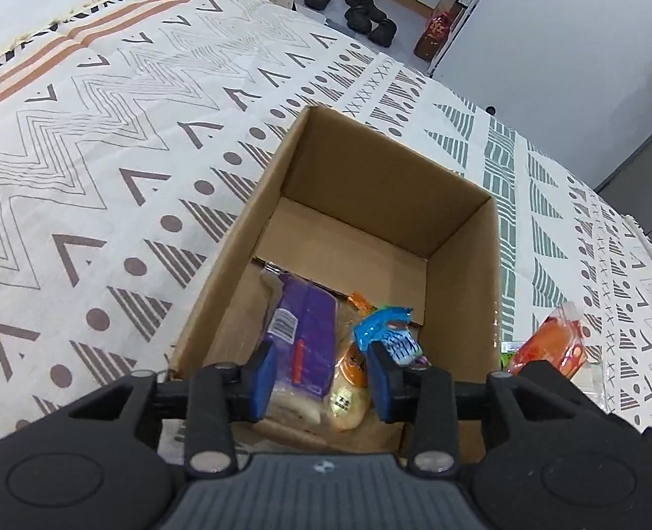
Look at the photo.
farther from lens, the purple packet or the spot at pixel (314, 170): The spot at pixel (314, 170)
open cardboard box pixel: (465, 276)
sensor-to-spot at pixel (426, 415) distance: 7.7 centimetres
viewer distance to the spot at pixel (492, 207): 25.1 centimetres
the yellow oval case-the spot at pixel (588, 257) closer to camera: Not found
